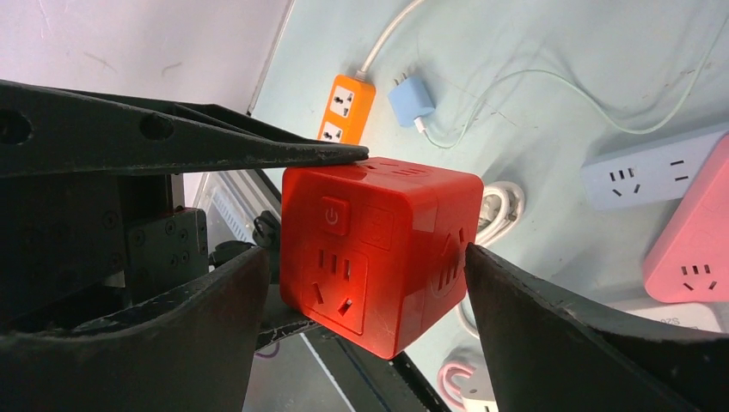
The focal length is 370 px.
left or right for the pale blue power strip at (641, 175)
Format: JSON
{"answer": "right"}
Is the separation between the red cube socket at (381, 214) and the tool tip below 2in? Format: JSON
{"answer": true}
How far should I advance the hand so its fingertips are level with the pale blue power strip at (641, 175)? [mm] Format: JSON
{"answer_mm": 121}
